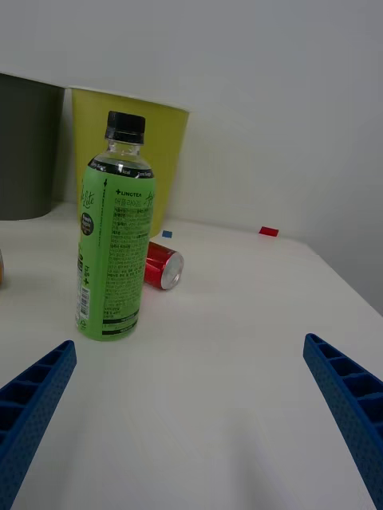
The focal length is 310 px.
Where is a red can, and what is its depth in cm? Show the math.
Pixel: (164, 264)
Edges: (157, 288), (167, 248)
Size in the image = sqrt((167 - 157)^2 + (288 - 248)^2) = 41 px
True size ≈ 5.4 cm
Depth = focal length * true size / size in the image = 310 * 5.4 / 41 = 40.8 cm
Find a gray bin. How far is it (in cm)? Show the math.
Pixel: (27, 147)
Edges: (32, 80), (32, 217)
Size in the image = 217 - 80 = 137 px
True size ≈ 22.5 cm
Depth = focal length * true size / size in the image = 310 * 22.5 / 137 = 50.9 cm
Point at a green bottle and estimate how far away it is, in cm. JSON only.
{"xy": [116, 240], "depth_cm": 26.0}
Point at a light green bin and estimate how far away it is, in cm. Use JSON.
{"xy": [164, 151], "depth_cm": 51.1}
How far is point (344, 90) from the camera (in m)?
0.613
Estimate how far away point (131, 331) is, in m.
0.321
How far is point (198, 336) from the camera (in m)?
0.343
